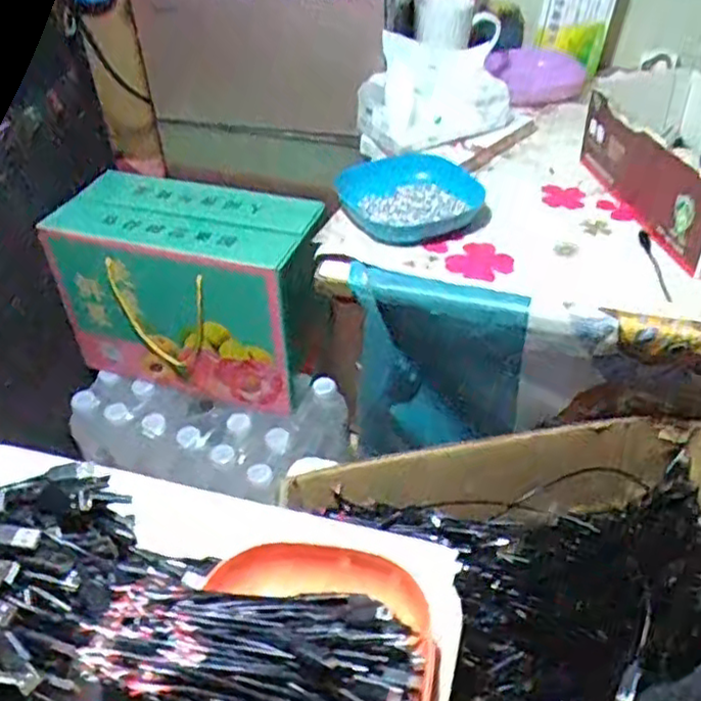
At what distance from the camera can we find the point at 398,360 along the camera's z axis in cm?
72.1

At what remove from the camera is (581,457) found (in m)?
0.723

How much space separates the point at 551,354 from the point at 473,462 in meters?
0.141

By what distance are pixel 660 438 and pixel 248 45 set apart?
60.5 centimetres

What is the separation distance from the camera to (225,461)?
893 mm

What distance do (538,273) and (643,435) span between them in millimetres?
200

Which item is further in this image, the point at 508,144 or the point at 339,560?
the point at 508,144

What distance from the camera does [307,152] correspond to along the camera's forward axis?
0.872 metres

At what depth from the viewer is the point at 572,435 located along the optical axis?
71.0cm

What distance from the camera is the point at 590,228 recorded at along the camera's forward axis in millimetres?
699

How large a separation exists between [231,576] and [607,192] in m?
0.555

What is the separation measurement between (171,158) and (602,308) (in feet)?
2.003

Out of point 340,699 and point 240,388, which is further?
point 240,388

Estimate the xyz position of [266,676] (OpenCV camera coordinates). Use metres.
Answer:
(-0.043, 0.168, 0.369)

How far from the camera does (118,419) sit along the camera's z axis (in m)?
0.966

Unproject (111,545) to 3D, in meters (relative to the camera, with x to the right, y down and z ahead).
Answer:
(-0.150, 0.122, 0.450)

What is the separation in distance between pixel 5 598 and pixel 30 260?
65.4 centimetres

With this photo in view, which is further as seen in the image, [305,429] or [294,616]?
[305,429]

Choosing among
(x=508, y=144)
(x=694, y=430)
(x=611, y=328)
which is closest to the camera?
(x=611, y=328)

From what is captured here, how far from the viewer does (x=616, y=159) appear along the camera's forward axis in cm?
72.3

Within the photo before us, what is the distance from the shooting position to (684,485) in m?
0.719

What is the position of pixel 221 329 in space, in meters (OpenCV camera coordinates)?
(-0.159, -0.026, 0.882)

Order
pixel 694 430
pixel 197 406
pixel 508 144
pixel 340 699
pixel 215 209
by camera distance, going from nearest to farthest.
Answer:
pixel 340 699, pixel 694 430, pixel 508 144, pixel 215 209, pixel 197 406
